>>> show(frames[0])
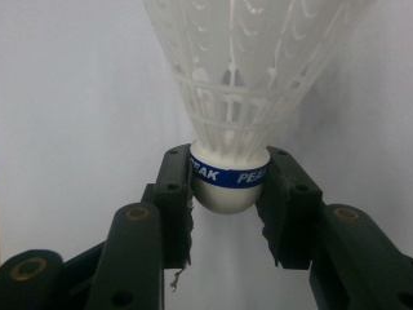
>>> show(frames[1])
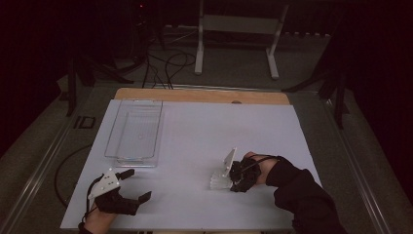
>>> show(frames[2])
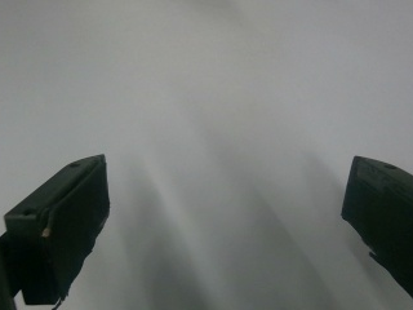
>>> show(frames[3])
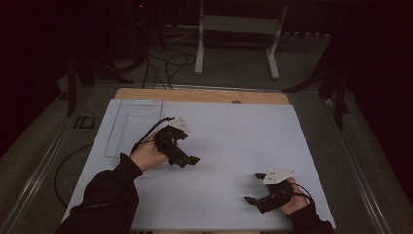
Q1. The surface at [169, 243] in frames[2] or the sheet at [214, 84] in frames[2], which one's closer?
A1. the surface at [169, 243] in frames[2]

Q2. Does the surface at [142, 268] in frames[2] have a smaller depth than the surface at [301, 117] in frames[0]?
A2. yes

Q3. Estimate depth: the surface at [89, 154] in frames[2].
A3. 142 millimetres

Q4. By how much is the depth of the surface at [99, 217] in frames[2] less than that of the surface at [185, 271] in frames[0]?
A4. 60 millimetres

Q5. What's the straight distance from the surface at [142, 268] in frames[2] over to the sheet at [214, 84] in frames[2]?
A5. 107 millimetres

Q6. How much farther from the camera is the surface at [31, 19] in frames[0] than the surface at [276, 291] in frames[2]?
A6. 21 millimetres

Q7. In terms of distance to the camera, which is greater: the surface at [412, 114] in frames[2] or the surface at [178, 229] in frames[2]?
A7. the surface at [412, 114] in frames[2]

